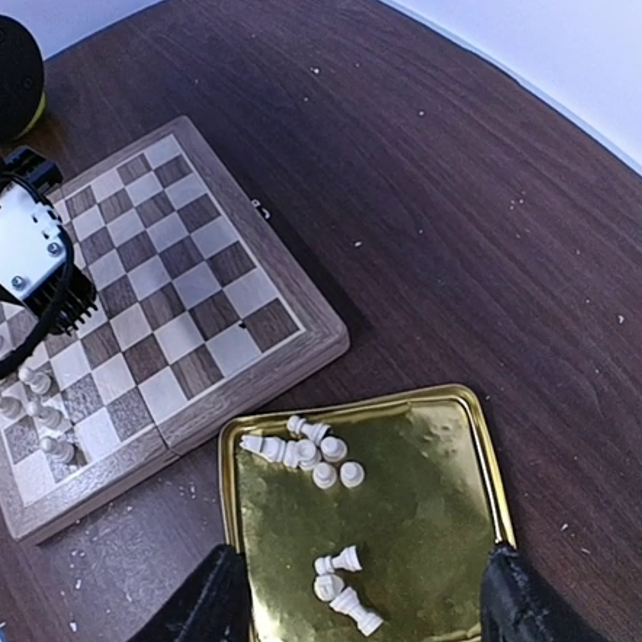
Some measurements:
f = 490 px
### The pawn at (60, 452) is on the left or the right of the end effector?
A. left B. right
A

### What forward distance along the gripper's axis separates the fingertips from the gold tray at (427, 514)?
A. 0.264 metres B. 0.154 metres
B

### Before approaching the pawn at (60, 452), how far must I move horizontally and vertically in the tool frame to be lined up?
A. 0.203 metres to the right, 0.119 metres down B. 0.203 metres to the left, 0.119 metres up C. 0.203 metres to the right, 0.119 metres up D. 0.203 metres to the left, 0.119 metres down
D

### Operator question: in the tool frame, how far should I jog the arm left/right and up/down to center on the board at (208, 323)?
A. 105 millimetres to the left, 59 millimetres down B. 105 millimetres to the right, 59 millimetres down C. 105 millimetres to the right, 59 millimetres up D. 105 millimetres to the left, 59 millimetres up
A

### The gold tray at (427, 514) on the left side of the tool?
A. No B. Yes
A

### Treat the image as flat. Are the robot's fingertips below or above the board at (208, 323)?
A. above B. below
B

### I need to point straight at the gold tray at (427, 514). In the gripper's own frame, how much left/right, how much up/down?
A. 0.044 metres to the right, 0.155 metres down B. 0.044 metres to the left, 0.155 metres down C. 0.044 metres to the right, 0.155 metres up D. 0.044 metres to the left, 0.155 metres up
A

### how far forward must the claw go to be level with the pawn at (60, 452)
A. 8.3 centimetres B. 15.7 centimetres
B

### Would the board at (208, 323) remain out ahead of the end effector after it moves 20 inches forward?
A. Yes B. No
B

